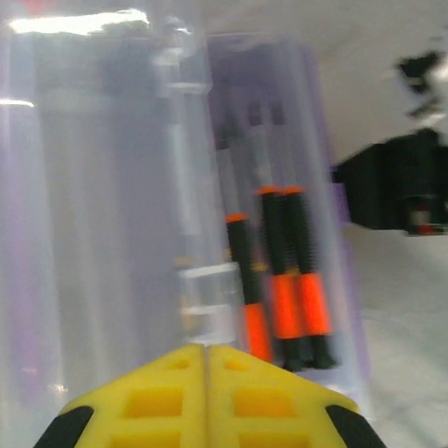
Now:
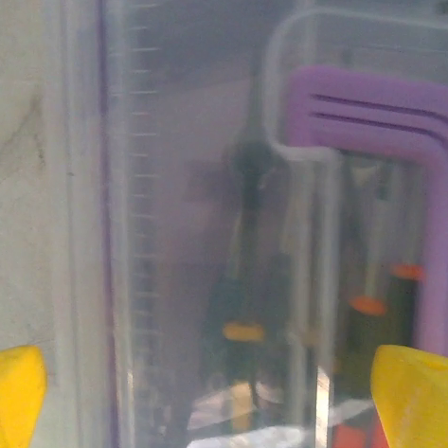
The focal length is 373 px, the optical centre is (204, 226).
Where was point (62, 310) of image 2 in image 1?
[29, 291]
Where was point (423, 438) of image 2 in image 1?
on the gripper
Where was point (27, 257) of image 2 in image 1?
[2, 250]
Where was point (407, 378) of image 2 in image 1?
on the gripper
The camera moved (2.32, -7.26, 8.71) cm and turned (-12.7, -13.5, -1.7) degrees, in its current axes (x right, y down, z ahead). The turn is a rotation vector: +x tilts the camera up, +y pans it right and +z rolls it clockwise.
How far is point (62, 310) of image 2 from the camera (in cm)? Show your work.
Same point in image 1: (29, 291)
Lens distortion: small
Corrected for the turn = (29, 291) rotated by (12.7, 13.5, 1.7) degrees = (128, 202)
Shift in y = 202 - 310 = -108 px
Pixels from centre = 202 - 226 = -24 px
Depth = (focal length · move down - pixels from centre · move ahead) / shift = (373 · (-7.26) - (-24) · 8.71) / (-108) = (-2707.98 - (-209.04)) / (-108) = -2498.94 / (-108) = 23.1 cm
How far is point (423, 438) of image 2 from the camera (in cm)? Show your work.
Same point in image 1: it moves with the camera, so can't triangulate
Depth by eye ≈ 7.3 cm
